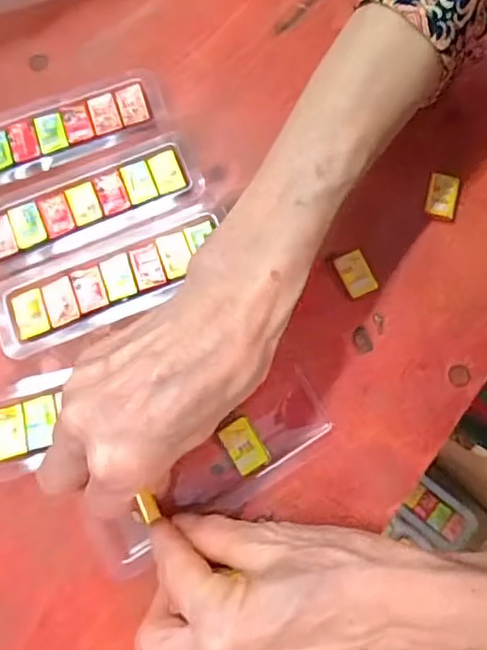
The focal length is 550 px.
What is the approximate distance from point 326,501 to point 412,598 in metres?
0.072

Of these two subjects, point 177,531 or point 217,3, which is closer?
point 177,531

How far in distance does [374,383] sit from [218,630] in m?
0.139

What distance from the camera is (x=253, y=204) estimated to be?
0.794ft

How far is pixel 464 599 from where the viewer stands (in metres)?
0.237

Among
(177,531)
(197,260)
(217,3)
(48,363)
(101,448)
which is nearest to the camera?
(101,448)

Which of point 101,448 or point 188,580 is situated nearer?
point 101,448

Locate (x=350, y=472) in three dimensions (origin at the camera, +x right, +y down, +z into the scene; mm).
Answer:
(58, 77, 300)

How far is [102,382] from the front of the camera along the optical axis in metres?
0.230

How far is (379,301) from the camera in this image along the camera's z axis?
310 mm

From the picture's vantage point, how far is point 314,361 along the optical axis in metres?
0.309

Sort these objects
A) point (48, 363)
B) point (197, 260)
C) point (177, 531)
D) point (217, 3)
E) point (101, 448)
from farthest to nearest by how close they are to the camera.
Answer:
point (217, 3)
point (48, 363)
point (177, 531)
point (197, 260)
point (101, 448)

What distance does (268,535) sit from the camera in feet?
0.838

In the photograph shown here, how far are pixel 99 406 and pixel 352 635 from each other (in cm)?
13.7

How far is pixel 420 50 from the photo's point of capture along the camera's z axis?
225mm

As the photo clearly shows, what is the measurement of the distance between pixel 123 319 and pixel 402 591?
19.1cm

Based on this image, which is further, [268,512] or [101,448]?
[268,512]

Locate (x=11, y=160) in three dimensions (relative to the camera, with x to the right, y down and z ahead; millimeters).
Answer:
(-138, -100, 342)

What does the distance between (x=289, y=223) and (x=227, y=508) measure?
0.155 m

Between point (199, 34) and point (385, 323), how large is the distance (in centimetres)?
22.5

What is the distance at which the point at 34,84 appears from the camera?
35.4cm

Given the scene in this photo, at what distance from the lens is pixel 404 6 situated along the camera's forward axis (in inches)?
8.73

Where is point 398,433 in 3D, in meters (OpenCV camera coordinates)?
(0.085, 0.058, 0.299)
